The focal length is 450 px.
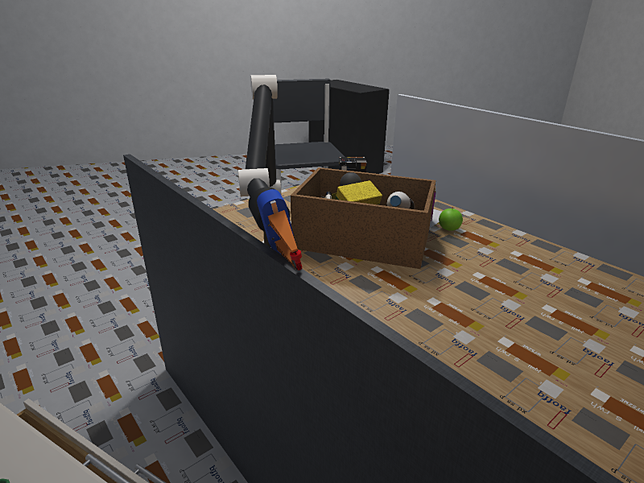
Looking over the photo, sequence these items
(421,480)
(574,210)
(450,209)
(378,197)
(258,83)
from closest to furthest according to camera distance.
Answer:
(421,480) < (258,83) < (378,197) < (450,209) < (574,210)

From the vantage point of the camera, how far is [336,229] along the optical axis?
1272 millimetres

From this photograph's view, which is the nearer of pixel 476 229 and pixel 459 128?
pixel 476 229

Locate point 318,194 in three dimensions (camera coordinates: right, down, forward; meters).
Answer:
(-0.012, -0.156, 1.494)

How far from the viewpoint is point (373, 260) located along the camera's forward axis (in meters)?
1.280

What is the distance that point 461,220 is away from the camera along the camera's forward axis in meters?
1.434

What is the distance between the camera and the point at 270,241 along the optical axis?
84.5 centimetres

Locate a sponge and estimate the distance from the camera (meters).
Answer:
(360,193), 1.314 meters

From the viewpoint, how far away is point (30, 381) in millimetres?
1679

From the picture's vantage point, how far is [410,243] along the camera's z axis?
4.013 feet

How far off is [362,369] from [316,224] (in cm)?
64.7

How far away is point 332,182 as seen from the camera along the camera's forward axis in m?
1.483

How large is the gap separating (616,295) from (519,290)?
24.0 cm

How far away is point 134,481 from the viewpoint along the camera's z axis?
829mm

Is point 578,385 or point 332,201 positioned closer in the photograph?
point 578,385

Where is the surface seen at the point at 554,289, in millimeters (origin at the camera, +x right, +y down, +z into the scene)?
(600, 124, 1166)

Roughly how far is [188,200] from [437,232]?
79.7 cm

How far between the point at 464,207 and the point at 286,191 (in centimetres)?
75.7
